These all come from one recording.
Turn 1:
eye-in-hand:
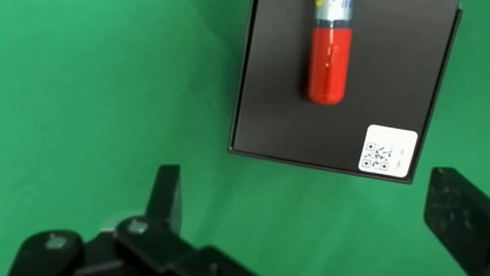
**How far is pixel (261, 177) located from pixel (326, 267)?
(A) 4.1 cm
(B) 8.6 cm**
B

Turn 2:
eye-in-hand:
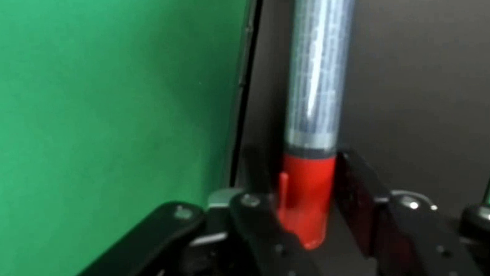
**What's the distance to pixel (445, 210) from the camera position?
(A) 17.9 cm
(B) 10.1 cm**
A

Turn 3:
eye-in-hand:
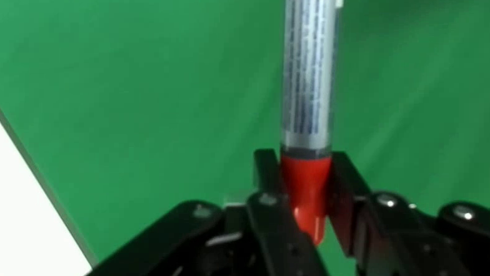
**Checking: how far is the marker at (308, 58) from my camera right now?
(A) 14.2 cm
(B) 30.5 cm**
A

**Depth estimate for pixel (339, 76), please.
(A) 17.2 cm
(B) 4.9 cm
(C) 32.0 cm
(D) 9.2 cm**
C

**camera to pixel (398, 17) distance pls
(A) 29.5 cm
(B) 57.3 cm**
A

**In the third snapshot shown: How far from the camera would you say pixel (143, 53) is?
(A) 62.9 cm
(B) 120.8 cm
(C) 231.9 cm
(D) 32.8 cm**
D

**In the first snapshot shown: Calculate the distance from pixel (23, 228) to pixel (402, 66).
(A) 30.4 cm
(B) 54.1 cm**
A

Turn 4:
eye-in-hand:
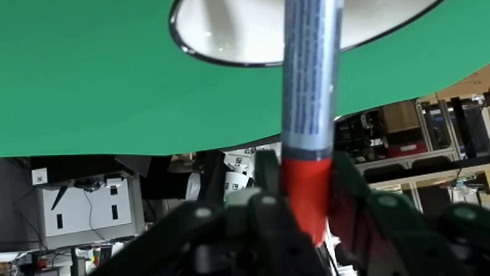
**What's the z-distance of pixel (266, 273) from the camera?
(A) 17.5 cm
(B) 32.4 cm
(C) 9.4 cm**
C

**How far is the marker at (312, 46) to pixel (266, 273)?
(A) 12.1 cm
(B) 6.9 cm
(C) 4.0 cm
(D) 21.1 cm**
B

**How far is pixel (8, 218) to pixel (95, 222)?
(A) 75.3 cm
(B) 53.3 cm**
B

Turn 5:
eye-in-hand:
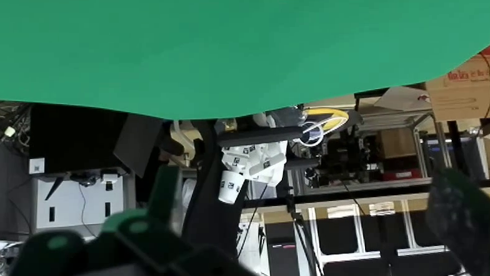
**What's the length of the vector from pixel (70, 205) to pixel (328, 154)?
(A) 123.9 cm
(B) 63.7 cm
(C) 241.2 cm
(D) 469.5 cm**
C

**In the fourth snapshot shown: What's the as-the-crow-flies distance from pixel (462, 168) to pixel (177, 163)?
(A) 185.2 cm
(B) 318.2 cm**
A

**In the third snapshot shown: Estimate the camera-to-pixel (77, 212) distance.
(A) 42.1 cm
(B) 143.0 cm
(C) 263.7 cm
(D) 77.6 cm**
A

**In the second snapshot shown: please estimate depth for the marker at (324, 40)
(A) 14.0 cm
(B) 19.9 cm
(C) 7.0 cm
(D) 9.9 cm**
A

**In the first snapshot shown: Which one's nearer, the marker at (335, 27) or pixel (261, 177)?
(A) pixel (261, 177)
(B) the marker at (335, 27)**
B

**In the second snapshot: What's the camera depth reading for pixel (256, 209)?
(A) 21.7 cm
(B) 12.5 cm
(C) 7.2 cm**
B

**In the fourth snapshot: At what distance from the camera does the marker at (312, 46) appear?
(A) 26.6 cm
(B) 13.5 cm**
B

